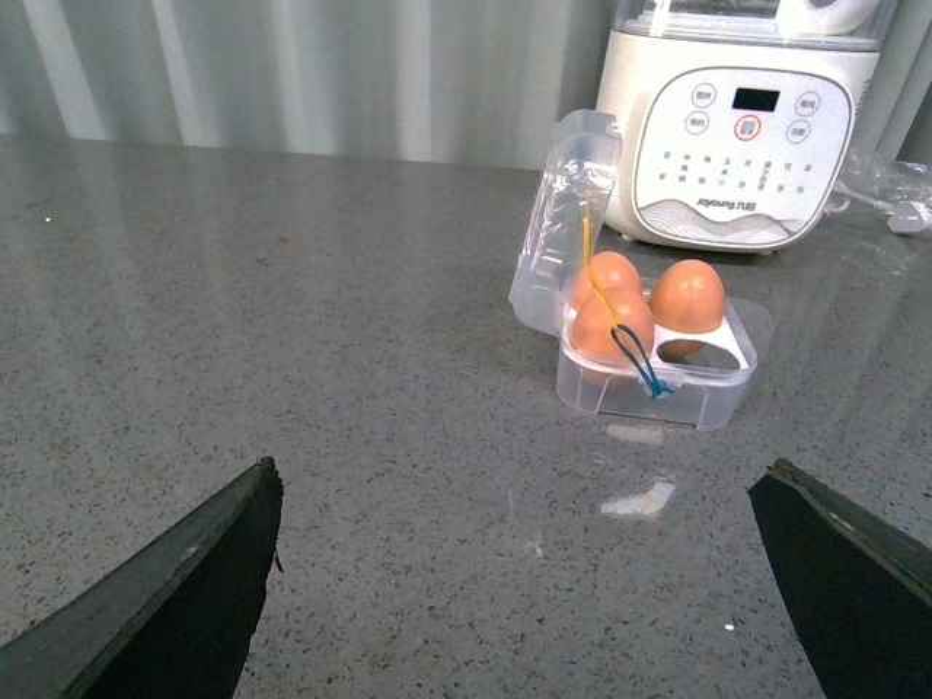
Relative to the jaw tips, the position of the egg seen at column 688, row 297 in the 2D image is higher.
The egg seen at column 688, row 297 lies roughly 26.3 cm from the fingertips.
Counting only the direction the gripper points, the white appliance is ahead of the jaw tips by 39.6 cm.
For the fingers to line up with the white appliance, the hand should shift 19.3 cm to the right.
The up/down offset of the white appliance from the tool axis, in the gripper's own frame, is 2.4 cm up.
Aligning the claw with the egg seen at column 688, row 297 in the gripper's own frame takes 11.8 cm to the right and 6.6 cm down.
